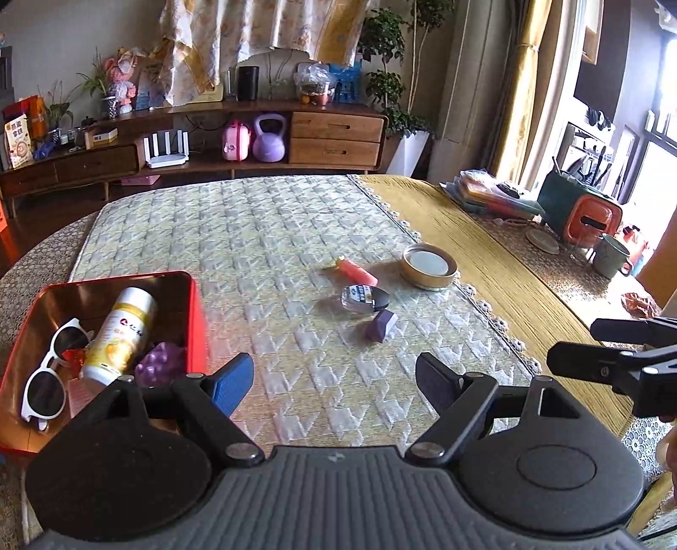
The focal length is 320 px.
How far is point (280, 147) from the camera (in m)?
1.54
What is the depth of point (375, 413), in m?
0.25
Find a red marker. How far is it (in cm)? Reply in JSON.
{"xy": [349, 268], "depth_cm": 38.3}
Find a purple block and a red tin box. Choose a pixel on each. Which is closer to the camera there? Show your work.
Purple block: at (384, 321), depth ≈ 31.4 cm
Red tin box: at (88, 300), depth ≈ 24.7 cm
Depths: 24.7 < 31.4
Closer: red tin box
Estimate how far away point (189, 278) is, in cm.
26.3
